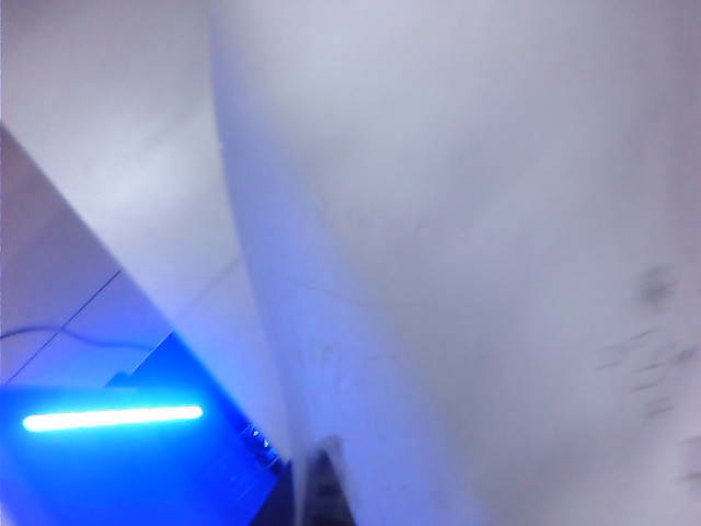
Okay, pixel (163, 90) versus pixel (452, 381): which one's closer to the camera? Reply in plain English.

Pixel (452, 381), it seems.

Distance of pixel (678, 223) from the lens? Reply in plain English.

19.7 centimeters, roughly.

what is distance of pixel (362, 411) to the camera
Reply in plain English.

The depth is 21.1 centimeters.

Between pixel (163, 90) and pixel (452, 381), what's the distance? Reply in plain English.

Close to 19.9 centimeters.

